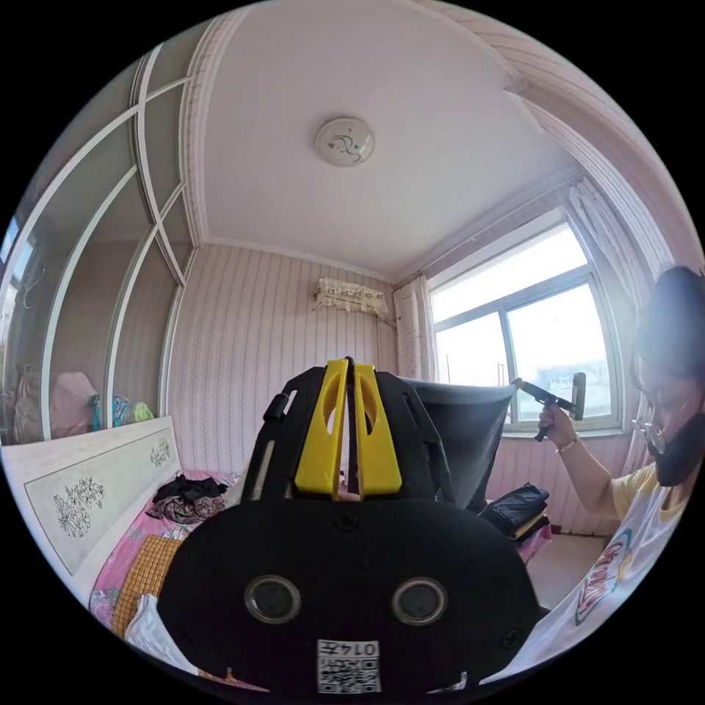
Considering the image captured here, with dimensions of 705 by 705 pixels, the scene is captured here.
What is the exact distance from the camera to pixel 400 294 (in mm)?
3296

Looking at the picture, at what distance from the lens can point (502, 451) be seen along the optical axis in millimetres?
1759

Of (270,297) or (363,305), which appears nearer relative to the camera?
(270,297)

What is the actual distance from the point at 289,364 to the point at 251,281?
3.721ft

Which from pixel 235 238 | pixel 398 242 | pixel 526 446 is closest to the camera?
pixel 526 446

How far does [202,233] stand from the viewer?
69.58 inches

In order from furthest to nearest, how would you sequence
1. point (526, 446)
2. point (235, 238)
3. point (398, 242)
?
point (398, 242) → point (235, 238) → point (526, 446)

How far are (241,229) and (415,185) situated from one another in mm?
1978

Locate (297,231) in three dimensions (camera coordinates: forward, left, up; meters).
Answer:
(2.154, 0.689, 1.528)

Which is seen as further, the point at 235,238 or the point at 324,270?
the point at 324,270

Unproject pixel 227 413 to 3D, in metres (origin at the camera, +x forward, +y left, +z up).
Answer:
(1.940, 1.369, -0.577)

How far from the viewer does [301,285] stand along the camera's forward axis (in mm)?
2586

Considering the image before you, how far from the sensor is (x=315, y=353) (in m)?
2.568

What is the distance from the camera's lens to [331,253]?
2651mm

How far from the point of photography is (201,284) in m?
1.920

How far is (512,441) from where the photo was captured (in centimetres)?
169.0

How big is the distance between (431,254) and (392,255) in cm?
60.2

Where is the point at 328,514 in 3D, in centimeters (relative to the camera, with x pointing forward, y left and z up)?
(4.7, 0.7, -4.2)

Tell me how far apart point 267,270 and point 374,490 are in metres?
2.829

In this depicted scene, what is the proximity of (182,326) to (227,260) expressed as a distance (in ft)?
3.204

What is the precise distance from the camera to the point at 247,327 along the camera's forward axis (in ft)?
7.120

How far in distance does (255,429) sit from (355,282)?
8.005 feet

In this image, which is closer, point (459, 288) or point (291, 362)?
point (291, 362)
